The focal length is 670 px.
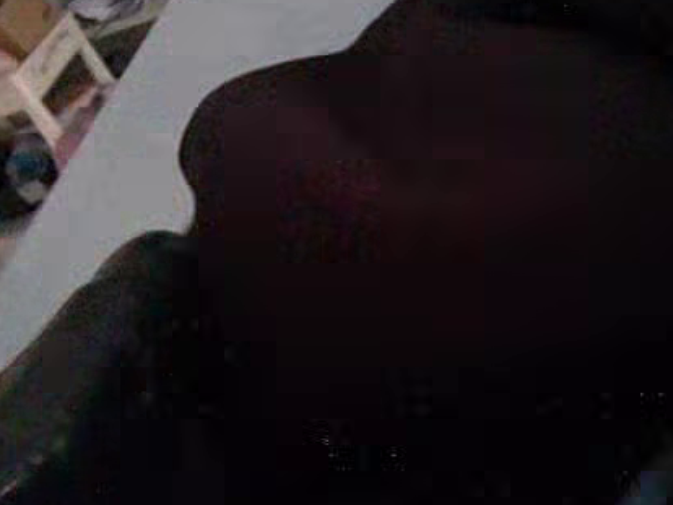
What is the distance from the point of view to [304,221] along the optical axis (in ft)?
0.21

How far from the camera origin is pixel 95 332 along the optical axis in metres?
0.07

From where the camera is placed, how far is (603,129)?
0.194ft

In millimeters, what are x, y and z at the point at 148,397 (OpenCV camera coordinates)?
(-19, 15, 70)

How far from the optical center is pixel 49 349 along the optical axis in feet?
0.21

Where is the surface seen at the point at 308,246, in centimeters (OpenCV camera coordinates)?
(-0.3, -0.1, 6.3)

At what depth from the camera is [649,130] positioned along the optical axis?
5.8cm

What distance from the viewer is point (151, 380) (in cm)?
7.0

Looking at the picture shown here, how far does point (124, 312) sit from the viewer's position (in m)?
0.07

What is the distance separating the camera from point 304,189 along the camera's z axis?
66 mm

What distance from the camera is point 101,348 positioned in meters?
0.07

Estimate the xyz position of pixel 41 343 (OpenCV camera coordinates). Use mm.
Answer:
(-28, 9, 67)

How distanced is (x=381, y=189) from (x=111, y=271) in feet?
0.11
